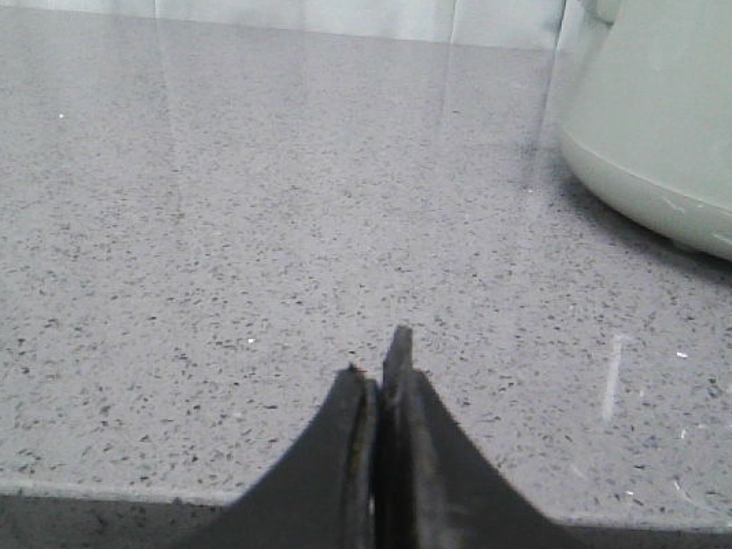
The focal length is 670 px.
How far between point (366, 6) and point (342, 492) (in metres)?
0.72

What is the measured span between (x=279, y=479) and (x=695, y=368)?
0.21 metres

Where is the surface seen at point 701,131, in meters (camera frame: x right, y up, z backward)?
(0.139, 0.059, -0.275)

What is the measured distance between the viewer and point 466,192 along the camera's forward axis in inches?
14.70

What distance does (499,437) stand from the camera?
0.677 feet

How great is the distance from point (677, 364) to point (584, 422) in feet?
0.18

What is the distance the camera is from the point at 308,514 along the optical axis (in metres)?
0.07

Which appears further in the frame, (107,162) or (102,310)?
(107,162)

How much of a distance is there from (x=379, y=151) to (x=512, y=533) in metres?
0.37

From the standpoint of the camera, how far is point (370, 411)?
0.11m

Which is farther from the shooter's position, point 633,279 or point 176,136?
point 176,136

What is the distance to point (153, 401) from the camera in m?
0.21

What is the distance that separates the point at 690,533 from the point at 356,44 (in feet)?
1.99

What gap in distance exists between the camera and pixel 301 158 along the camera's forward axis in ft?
1.33

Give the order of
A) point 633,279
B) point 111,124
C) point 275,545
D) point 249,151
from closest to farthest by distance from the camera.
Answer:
point 275,545 < point 633,279 < point 249,151 < point 111,124

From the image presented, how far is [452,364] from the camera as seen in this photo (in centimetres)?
23.6

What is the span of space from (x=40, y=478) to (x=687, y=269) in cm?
27.0

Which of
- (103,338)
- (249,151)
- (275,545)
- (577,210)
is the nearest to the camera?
(275,545)

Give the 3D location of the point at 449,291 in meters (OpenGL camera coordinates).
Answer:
(0.035, -0.007, -0.279)

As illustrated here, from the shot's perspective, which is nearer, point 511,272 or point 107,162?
point 511,272

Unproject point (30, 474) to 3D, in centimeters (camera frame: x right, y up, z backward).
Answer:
(-9.0, -5.4, -18.6)

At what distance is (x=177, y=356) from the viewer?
0.23 metres

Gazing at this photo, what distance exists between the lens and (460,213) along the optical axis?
349 millimetres
